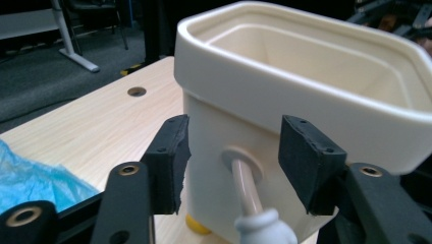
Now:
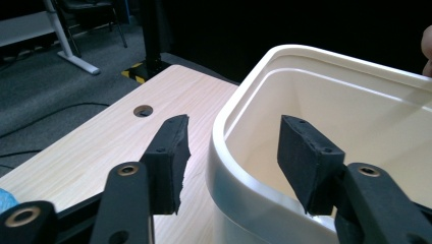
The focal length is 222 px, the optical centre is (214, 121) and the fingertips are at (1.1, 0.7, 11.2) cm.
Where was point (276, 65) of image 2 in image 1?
[243, 21]
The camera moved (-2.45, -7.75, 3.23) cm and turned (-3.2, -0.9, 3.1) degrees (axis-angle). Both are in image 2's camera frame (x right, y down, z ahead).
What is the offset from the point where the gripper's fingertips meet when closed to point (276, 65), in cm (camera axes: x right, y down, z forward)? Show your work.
Same point in image 1: (243, 21)
Lens distortion: small
Corrected for the turn = (243, 21) rotated by (3.2, 0.9, -3.1) degrees = (241, 4)
Disparity in y = 4 - 65 = -61 px
Pixels from centre = 4 - 121 = -117 px
Depth = (focal length * move down - pixels from centre * move ahead) / disparity = (222 * (-7.75) - (-117) * 3.23) / (-61) = (-1720.5 - (-377.91)) / (-61) = -1342.59 / (-61) = 22.0 cm
Right of the camera = (x - centre x) * depth / focal length = (276 - 214) * 22.0 / 222 = 6.1 cm
Down from the camera = (y - centre y) * depth / focal length = (65 - 121) * 22.0 / 222 = -5.5 cm
From the fingertips = (right, down, depth) - fingertips = (6.1, -5.5, 22.0) - (1.1, 0.7, 11.2) = (5.0, -6.2, 10.8) cm
Between the fingers? no
